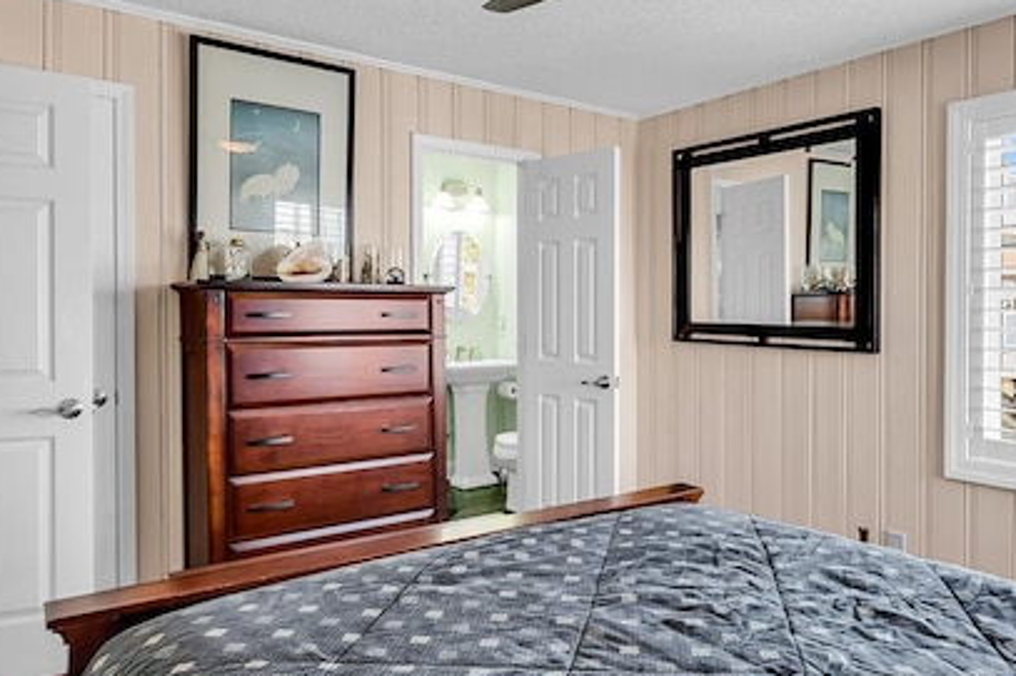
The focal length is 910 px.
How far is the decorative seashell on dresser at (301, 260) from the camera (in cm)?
371.8
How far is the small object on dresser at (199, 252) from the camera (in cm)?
360.0
